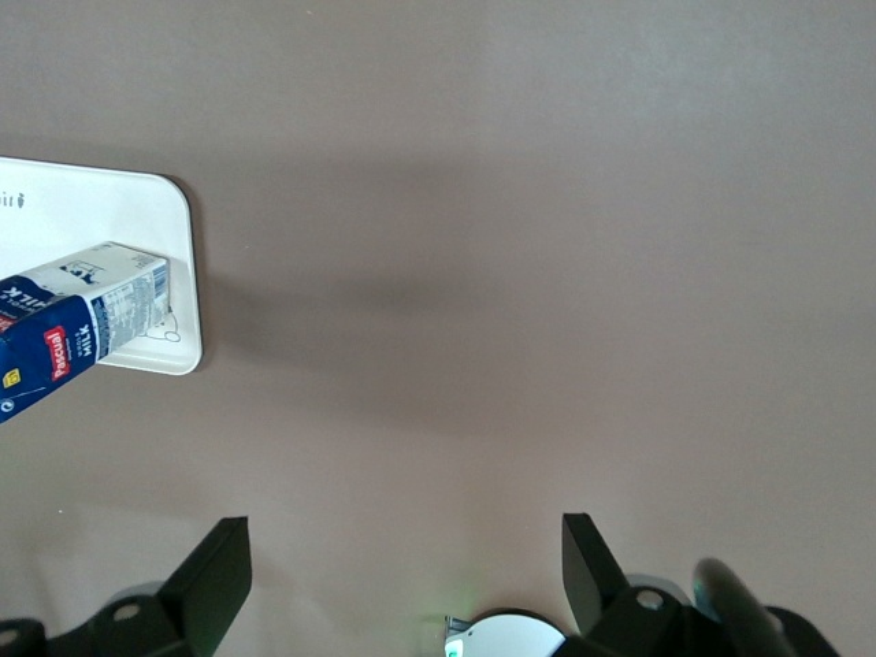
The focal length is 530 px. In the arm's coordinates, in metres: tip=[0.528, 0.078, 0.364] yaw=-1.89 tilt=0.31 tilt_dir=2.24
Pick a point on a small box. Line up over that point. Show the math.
Small box: at (69, 311)
Where the gripper would land: (493, 252)
Gap right in the image: about -0.337 m
Gap up in the image: about -0.027 m
Image right, in the arm's axes = (cos(yaw), sin(yaw)) = (cos(-1.89), sin(-1.89)) = (-0.314, -0.949)
Image up, in the arm's axes = (-sin(yaw), cos(yaw)) = (0.949, -0.314)
Move = gap right * image right + gap up * image up = -0.337 * (-0.314, -0.949) + (-0.027) * (0.949, -0.314) = (0.080, 0.328) m
Goal = tip + move = (0.528, 0.078) + (0.080, 0.328) = (0.608, 0.406) m
Length of the move = sqrt(0.080^2 + 0.328^2) = 0.338 m
Lined up already (within 0.02 m)? 0.338 >= 0.02, so no
